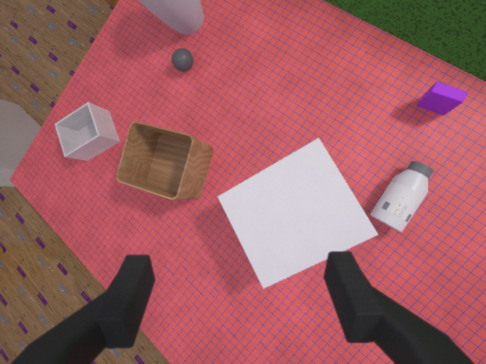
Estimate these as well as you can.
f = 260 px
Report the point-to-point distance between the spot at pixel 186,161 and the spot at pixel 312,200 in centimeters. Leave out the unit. 19.5
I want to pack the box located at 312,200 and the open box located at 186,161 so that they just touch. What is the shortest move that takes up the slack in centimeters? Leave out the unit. 6.5
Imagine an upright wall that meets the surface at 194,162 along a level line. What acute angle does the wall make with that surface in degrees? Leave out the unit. 0
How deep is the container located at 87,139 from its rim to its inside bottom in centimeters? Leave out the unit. 5.0
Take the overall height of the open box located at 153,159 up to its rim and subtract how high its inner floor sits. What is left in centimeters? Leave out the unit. 7.9
